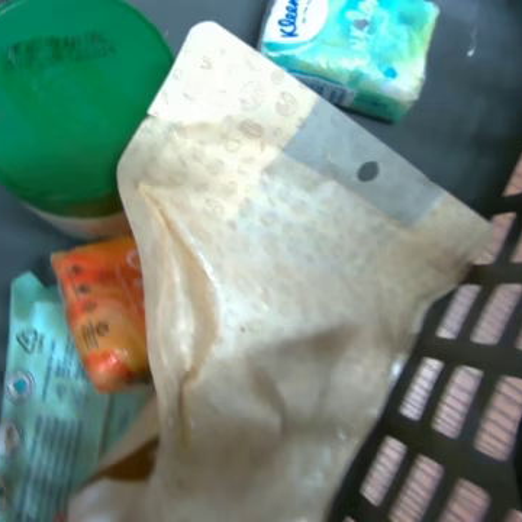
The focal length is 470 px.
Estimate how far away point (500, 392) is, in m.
0.155
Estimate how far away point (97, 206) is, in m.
0.156
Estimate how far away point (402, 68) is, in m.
0.214
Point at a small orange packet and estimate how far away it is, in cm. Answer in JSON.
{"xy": [97, 268], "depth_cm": 18.0}
